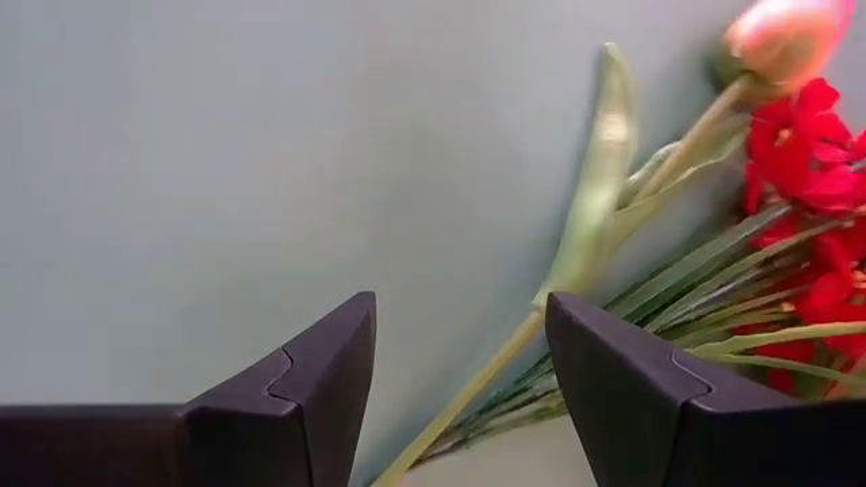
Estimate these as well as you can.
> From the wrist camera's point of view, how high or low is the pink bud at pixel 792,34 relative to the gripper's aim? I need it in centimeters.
6.9 cm up
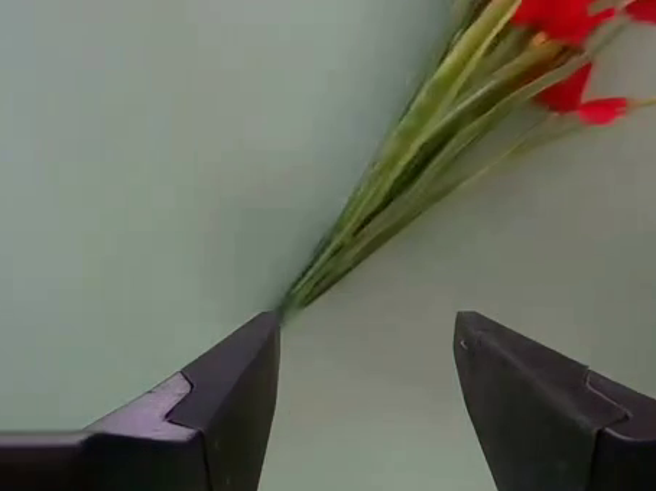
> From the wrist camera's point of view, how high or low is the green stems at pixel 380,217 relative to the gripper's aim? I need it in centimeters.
0.9 cm up
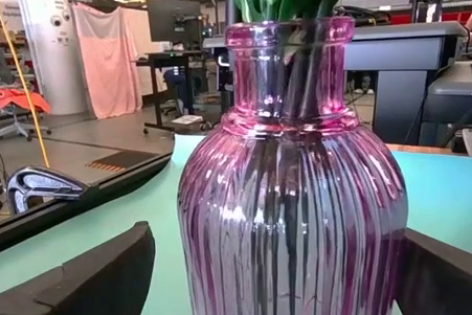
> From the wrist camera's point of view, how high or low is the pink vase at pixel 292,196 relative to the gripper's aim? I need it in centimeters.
2.5 cm up
